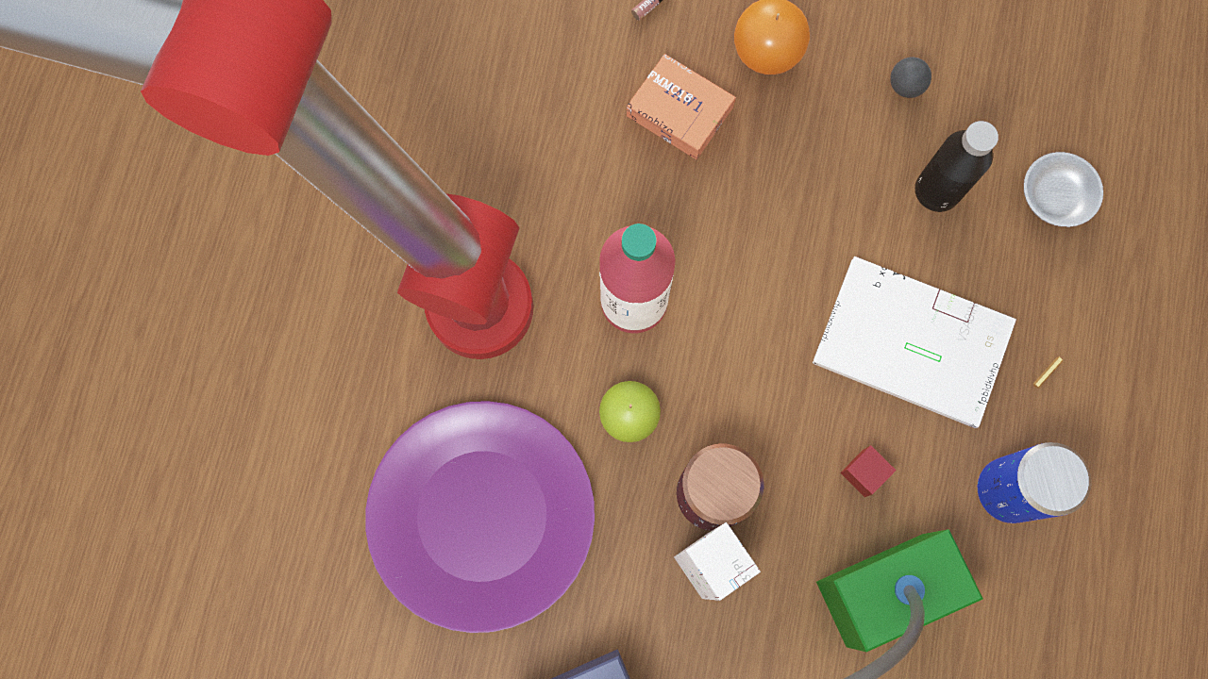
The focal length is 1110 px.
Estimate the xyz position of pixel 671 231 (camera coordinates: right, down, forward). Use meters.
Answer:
(0.071, -0.114, 1.180)

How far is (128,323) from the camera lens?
116.1 centimetres

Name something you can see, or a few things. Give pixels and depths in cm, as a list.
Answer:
- box [680, 106]: 118.2 cm
- ball [911, 77]: 117.4 cm

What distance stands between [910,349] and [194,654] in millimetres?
774

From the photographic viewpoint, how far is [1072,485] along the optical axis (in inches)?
39.27

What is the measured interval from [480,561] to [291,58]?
1.947 ft

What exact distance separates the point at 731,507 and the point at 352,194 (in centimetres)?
44.6

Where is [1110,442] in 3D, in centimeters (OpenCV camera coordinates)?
(51.2, 10.5, 112.8)

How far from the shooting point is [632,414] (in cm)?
108.1

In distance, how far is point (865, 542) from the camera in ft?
3.633

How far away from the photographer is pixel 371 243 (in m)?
1.179

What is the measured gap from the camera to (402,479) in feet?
3.648

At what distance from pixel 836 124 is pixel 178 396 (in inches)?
29.53

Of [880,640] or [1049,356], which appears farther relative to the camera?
[1049,356]

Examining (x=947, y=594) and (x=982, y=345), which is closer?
(x=947, y=594)

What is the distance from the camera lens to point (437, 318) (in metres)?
1.125

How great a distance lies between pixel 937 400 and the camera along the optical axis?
112.7 centimetres

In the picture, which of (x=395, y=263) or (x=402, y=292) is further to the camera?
(x=395, y=263)
